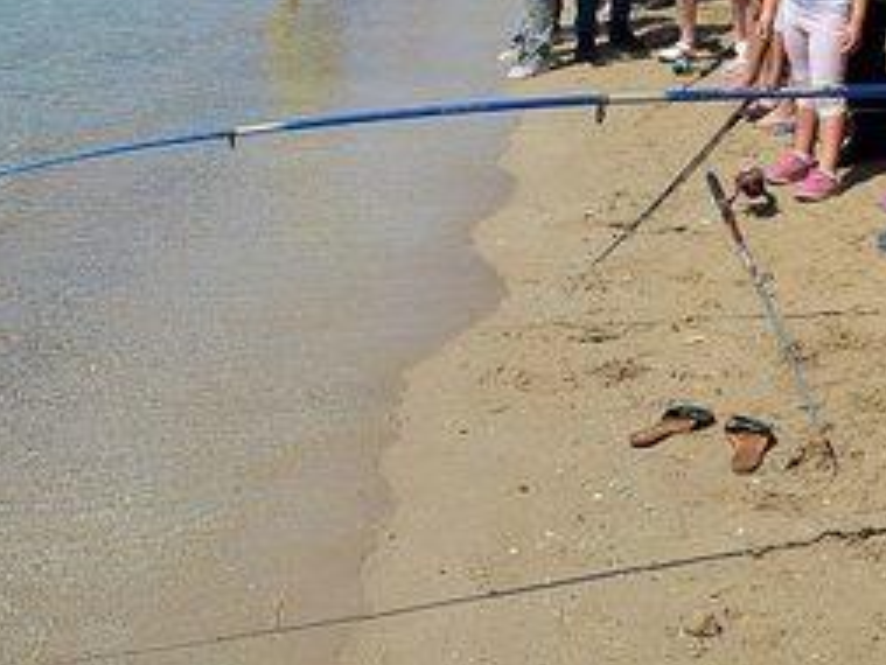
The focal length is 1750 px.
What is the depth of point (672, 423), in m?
5.074
